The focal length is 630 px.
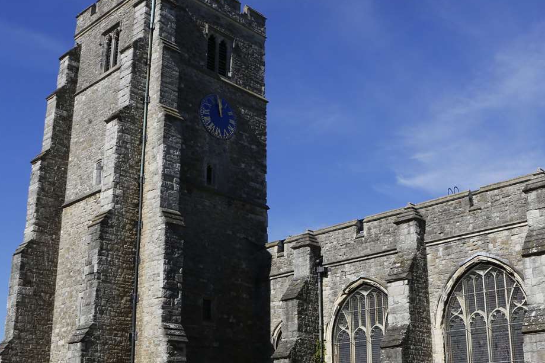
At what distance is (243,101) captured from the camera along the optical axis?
2517 cm

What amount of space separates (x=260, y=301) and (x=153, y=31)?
10212 mm

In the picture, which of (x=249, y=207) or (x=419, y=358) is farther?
(x=249, y=207)

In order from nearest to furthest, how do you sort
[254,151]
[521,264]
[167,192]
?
[521,264]
[167,192]
[254,151]

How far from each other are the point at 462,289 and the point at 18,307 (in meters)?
14.2

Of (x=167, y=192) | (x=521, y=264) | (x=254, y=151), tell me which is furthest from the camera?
(x=254, y=151)

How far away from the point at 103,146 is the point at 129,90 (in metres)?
2.28

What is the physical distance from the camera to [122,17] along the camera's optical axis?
24.7m

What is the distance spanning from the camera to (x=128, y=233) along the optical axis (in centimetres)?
2025

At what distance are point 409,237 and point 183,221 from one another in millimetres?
7116

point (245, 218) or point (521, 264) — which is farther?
point (245, 218)

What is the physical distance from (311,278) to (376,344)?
321 centimetres

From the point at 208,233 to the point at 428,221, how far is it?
743 centimetres

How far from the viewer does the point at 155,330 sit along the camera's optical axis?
18.5m

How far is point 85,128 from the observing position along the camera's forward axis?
79.2ft

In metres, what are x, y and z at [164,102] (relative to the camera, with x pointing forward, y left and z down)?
(21.91, 3.53, -2.61)

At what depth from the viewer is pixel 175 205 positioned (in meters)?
20.5

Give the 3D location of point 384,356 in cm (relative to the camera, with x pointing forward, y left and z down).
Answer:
(1714, -311, 488)

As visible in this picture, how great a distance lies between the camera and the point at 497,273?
17.4 m

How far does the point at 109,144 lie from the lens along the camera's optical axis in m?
21.3

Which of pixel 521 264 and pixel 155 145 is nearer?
pixel 521 264

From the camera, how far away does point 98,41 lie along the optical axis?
25.5m

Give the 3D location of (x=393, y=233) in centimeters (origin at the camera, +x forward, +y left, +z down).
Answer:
(2018, -392, 166)
